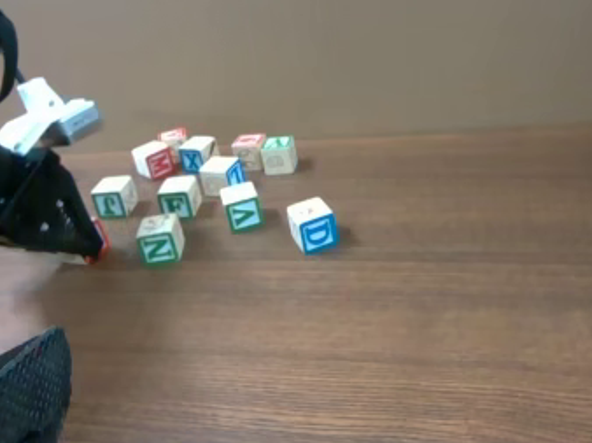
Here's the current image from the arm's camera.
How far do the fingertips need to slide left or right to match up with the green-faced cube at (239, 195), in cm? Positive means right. -9.5
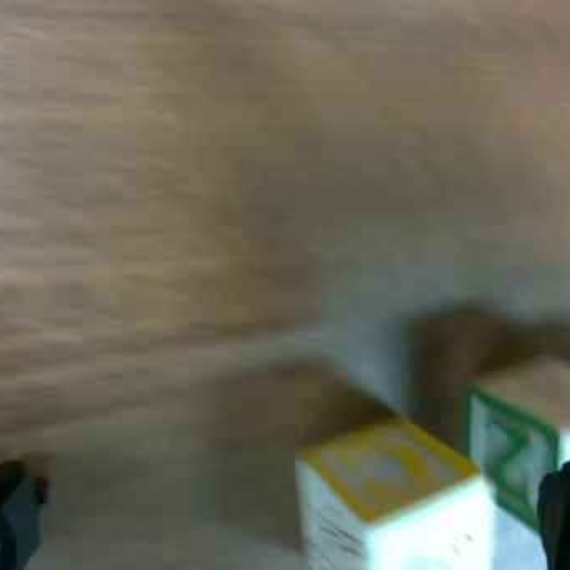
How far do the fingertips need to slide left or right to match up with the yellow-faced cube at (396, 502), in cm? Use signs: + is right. 2.0
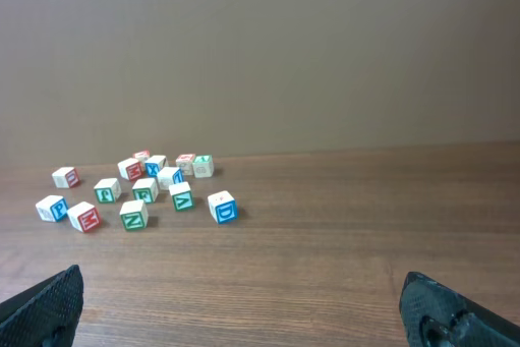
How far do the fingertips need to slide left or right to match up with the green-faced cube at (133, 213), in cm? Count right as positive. -15.3
